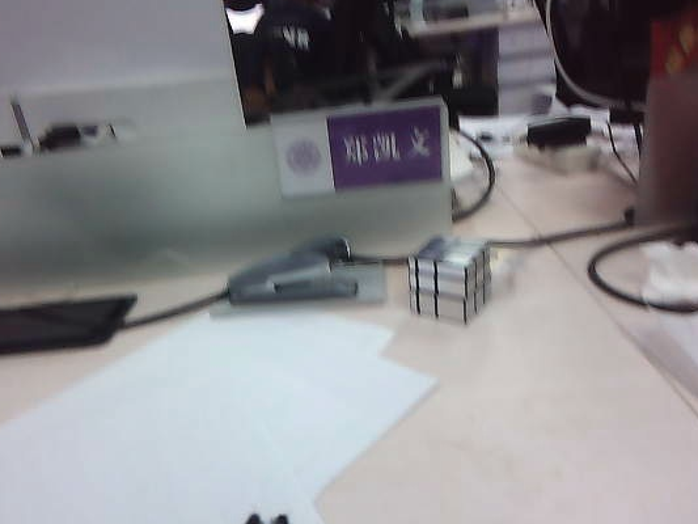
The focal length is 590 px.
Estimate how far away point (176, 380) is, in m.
0.522
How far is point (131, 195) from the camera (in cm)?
68.5
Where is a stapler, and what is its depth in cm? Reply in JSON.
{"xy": [318, 270], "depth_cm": 61.6}
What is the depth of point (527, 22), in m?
3.598
